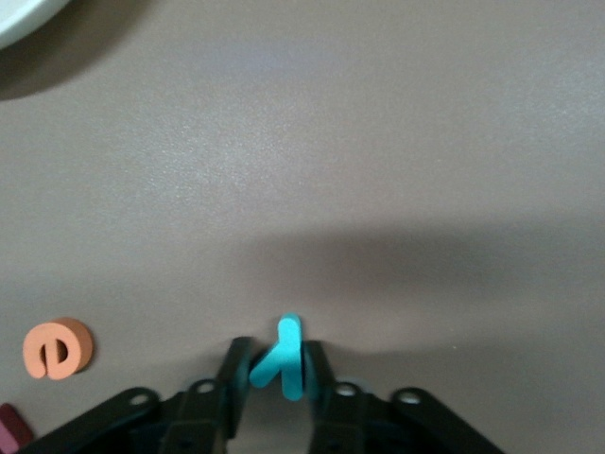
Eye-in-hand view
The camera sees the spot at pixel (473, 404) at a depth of 154 mm.
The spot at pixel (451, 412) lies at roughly 104 mm from the camera.
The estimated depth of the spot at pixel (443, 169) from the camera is 150 mm.
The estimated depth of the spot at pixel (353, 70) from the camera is 149 mm.
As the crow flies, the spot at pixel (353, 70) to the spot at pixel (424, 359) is 124 mm.
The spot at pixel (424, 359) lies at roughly 154 mm from the camera.
